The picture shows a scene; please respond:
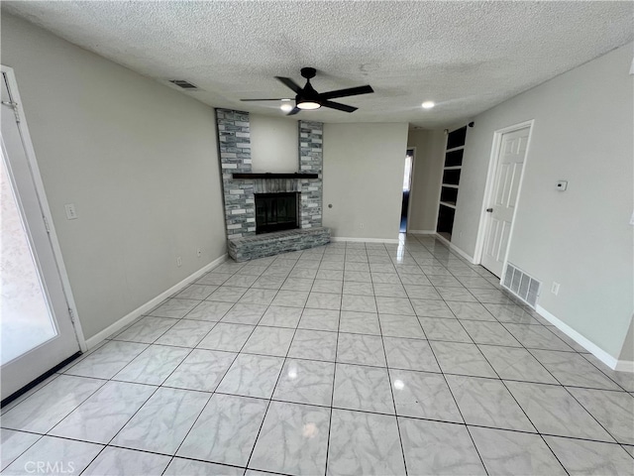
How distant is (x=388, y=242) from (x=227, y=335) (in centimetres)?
391

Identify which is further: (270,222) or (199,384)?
(270,222)

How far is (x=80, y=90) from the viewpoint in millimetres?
1927

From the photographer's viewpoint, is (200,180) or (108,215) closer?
(108,215)

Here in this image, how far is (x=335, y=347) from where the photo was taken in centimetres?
209

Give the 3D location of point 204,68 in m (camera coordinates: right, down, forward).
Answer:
(-1.04, -1.57, 2.34)

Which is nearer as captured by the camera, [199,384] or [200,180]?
[199,384]

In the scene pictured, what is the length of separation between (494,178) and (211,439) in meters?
4.30

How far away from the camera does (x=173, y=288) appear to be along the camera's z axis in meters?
3.02

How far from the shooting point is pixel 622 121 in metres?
1.86

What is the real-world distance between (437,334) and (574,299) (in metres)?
1.22

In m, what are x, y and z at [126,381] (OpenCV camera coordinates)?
(-1.32, 0.99, 1.75)

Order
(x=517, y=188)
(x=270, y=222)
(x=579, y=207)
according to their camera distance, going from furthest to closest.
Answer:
(x=270, y=222) > (x=517, y=188) > (x=579, y=207)

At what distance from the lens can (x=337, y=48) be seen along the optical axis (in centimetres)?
193

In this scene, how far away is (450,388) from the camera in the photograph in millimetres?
1700

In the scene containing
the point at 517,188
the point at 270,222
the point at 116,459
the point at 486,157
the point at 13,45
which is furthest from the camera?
the point at 270,222

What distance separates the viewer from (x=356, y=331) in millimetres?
2301

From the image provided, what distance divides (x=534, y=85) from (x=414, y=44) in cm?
184

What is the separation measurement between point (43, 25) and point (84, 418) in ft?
8.14

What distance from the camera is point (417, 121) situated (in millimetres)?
4648

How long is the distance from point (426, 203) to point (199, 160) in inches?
194

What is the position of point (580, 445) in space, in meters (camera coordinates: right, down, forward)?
(1.40, 1.10, 1.35)

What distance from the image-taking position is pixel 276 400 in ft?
5.26
